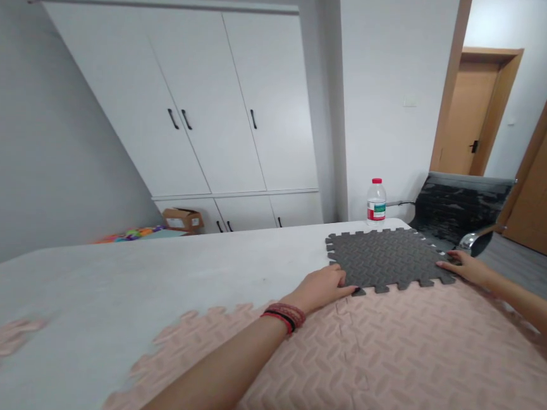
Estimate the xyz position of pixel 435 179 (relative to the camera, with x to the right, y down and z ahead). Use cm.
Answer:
(93.4, -20.5, 93.9)

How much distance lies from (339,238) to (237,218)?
122.1 cm

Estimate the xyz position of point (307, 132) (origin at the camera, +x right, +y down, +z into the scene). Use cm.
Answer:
(21.2, -59.8, 124.6)

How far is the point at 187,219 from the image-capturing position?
1519mm

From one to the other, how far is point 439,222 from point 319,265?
973mm

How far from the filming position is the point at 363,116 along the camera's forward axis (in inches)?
40.15

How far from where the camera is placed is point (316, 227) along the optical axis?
2.329 ft

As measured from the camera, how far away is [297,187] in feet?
4.710

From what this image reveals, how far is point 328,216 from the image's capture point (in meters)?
2.272

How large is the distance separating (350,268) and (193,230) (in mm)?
1377

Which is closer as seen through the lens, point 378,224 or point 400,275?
point 400,275

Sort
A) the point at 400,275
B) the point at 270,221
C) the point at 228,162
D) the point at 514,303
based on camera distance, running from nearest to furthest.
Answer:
the point at 514,303 < the point at 400,275 < the point at 228,162 < the point at 270,221

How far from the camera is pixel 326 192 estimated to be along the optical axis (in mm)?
2120

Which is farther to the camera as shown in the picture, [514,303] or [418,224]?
[418,224]

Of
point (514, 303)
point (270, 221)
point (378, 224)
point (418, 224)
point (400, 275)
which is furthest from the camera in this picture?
point (270, 221)

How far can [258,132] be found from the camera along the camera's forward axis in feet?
4.298

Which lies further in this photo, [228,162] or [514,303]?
[228,162]

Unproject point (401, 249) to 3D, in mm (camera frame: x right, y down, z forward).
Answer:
(337, 162, 457)

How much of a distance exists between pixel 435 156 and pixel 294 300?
58.85 inches

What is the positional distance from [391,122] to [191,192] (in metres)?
1.435

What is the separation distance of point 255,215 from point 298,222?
0.339 metres

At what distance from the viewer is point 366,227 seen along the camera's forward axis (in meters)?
0.635

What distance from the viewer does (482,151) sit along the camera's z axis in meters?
2.190
